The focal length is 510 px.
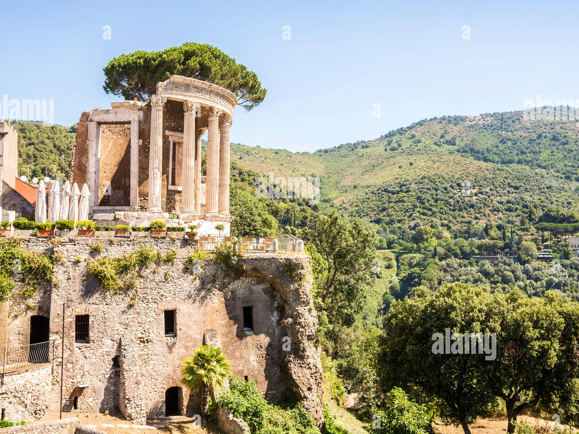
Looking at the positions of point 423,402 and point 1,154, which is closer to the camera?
point 423,402

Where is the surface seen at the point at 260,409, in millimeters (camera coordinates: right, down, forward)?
(-1469, 9574, 25266)

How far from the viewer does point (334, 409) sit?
34.1 meters

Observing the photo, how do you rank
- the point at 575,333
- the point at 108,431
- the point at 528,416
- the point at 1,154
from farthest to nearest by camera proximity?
1. the point at 1,154
2. the point at 528,416
3. the point at 575,333
4. the point at 108,431

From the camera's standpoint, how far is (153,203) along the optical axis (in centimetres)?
3546

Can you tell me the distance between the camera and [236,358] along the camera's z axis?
28211mm

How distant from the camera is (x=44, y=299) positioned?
80.3ft

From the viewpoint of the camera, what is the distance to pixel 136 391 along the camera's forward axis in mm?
25035

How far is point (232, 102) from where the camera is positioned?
40.7 meters

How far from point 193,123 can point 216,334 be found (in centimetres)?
1703

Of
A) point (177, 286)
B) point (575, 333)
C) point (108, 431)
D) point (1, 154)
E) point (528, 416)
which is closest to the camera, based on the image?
point (108, 431)

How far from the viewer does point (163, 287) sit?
2663 centimetres

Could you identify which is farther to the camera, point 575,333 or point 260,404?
point 575,333

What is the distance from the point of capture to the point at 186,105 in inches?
1454

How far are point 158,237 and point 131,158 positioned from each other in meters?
12.4

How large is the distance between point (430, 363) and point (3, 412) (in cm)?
2394

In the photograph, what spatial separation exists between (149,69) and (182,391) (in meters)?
30.8

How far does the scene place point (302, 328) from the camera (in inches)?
1148

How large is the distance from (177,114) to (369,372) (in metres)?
26.1

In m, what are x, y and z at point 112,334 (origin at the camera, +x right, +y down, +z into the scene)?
(-8.79, 5.86, 25.17)

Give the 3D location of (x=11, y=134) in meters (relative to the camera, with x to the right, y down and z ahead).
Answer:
(-28.54, -8.43, 51.93)

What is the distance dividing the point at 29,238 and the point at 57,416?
27.9 ft

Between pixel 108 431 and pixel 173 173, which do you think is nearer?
pixel 108 431
